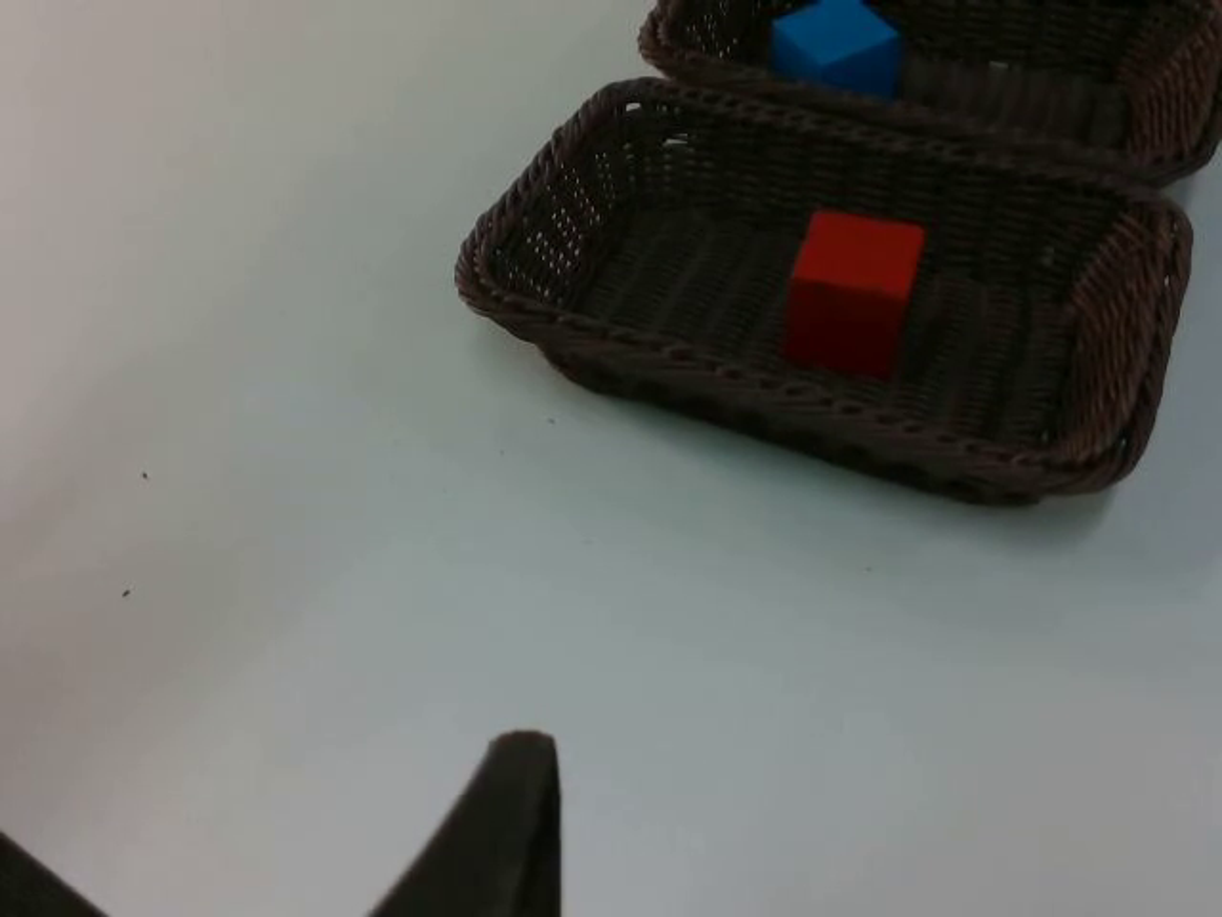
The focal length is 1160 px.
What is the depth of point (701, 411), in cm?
51.3
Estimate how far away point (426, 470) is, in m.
0.51
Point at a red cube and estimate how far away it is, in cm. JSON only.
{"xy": [854, 289], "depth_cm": 48.8}
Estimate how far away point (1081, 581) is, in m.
0.46
